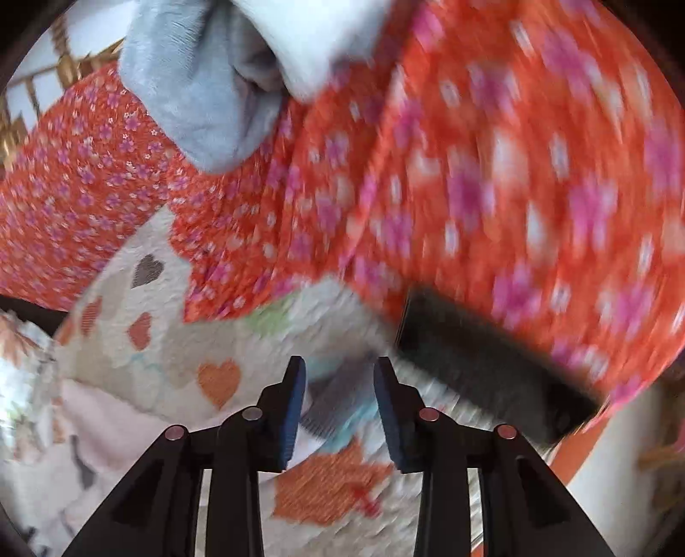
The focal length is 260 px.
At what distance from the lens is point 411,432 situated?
0.232ft

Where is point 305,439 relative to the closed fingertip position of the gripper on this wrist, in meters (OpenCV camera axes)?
(-0.028, 0.083, 0.061)

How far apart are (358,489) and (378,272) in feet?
0.601

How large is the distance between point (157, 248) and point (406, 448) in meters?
0.468

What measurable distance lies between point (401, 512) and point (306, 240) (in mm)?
262

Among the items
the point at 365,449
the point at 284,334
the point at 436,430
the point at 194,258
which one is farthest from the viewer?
the point at 194,258

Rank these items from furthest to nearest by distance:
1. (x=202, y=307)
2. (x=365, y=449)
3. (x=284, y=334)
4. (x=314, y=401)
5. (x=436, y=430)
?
(x=202, y=307), (x=284, y=334), (x=314, y=401), (x=365, y=449), (x=436, y=430)

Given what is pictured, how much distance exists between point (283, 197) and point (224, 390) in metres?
0.199

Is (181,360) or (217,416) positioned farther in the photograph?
(181,360)

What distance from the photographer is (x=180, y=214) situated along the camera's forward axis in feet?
1.154

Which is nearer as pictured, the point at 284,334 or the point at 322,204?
the point at 322,204

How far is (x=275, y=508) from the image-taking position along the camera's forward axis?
166 millimetres

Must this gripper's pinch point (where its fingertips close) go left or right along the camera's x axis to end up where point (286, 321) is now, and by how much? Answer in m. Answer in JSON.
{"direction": "left", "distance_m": 0.052}

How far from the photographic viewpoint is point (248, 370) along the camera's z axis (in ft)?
0.785

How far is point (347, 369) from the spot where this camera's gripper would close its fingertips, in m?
0.094

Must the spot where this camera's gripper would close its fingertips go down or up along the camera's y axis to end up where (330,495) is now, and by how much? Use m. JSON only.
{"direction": "down", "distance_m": 0.129}

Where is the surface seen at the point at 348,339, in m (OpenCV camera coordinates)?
(0.009, 0.041, 0.232)

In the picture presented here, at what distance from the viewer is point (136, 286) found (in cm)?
33.3

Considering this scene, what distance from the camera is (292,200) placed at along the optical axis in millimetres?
233

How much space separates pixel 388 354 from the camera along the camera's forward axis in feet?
0.708

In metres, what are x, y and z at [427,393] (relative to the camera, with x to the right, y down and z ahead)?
(0.071, 0.080, 0.193)

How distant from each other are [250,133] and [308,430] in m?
0.271

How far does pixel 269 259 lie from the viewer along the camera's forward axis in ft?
0.904

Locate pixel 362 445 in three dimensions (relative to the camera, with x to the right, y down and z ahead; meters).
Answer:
(0.020, 0.123, 0.188)

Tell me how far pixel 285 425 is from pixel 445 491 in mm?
51

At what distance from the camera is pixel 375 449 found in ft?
0.606
